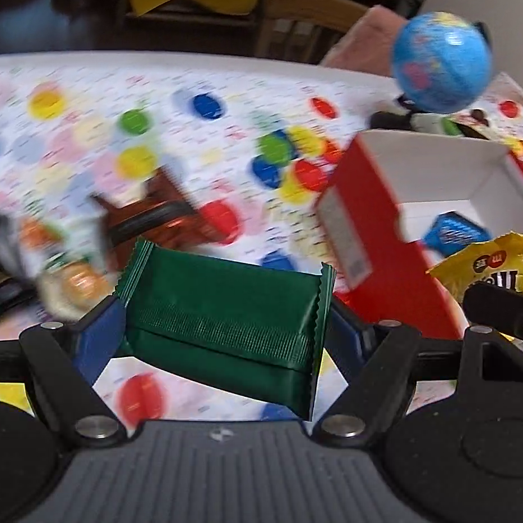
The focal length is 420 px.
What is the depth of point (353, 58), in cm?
92.7
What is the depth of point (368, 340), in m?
0.10
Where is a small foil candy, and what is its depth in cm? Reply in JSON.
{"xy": [450, 232], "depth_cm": 42.9}
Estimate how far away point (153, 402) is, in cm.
28.3
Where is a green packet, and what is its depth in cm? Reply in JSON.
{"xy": [220, 323], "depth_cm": 13.7}
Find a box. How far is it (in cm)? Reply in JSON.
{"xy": [463, 169], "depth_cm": 47.1}
